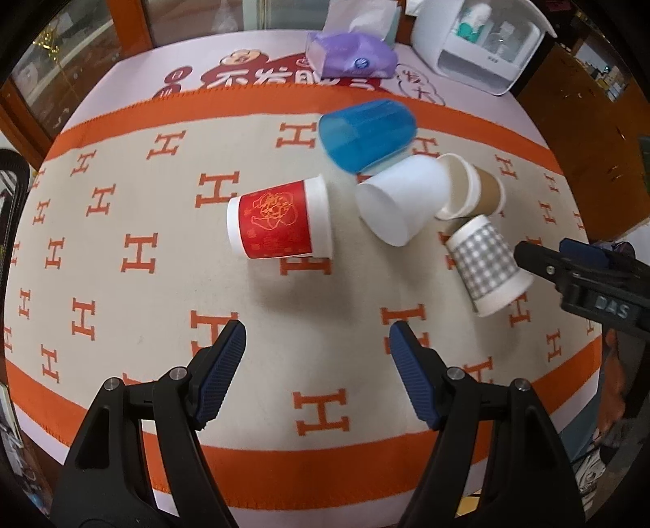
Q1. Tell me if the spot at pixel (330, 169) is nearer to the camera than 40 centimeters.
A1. yes

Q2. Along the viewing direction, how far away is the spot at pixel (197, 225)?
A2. 23.7 centimeters

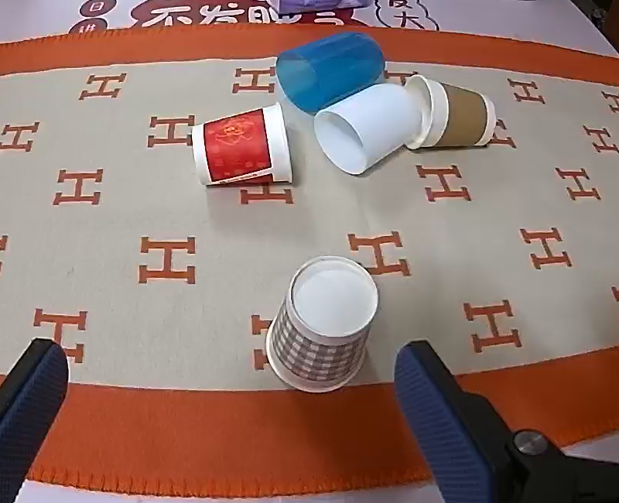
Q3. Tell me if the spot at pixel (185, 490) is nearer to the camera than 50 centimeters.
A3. yes

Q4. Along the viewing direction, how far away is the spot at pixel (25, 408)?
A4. 8.8 centimeters

